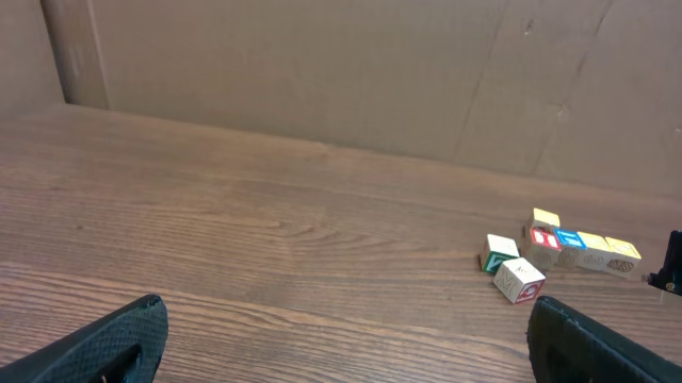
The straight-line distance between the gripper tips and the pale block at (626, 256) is 43.7 cm.
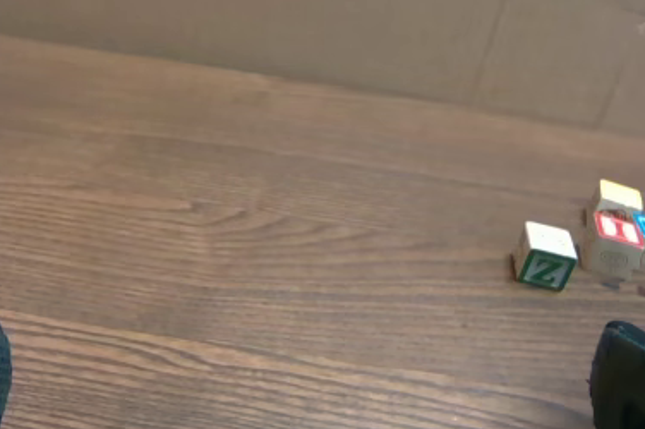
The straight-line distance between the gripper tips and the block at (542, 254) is 31.5 cm.
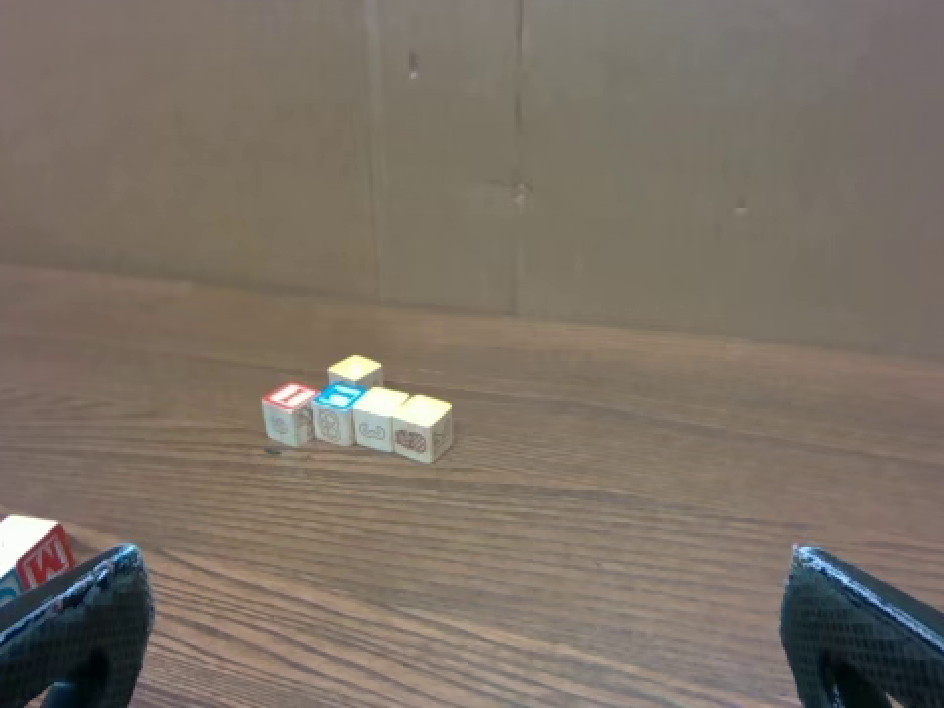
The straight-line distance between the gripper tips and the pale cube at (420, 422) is 32.7 cm.
